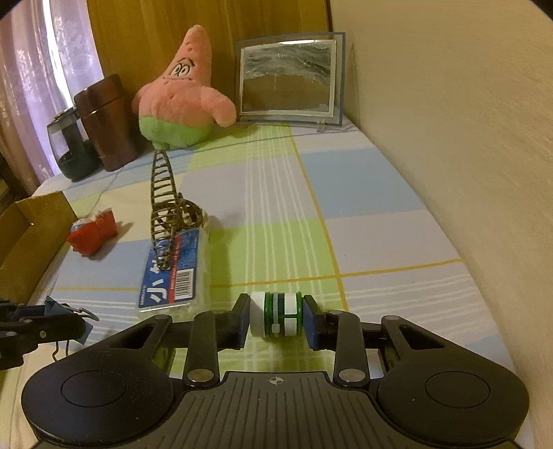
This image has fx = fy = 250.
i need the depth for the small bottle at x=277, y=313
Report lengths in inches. 5.2
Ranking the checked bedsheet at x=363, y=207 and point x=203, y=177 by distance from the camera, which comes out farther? point x=203, y=177
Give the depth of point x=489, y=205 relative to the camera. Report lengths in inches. 5.8
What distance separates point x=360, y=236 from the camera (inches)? 9.0
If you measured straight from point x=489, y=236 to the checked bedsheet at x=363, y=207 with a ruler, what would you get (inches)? 5.2
